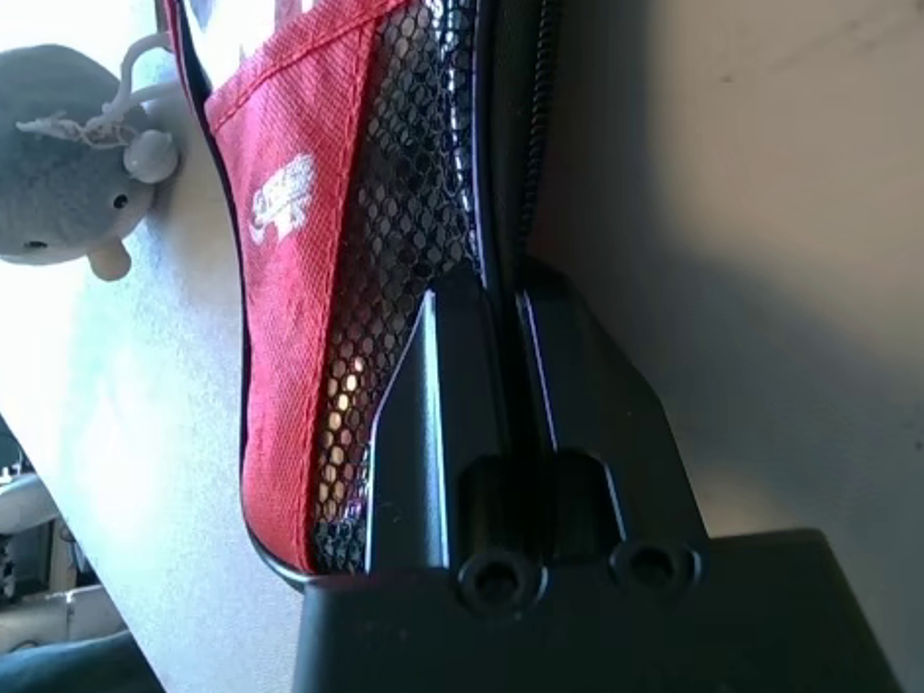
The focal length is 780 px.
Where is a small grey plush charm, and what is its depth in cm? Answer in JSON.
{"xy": [46, 156], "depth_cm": 26.2}
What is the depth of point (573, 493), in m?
0.086
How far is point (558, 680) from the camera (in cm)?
5.6
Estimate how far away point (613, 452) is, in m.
0.086
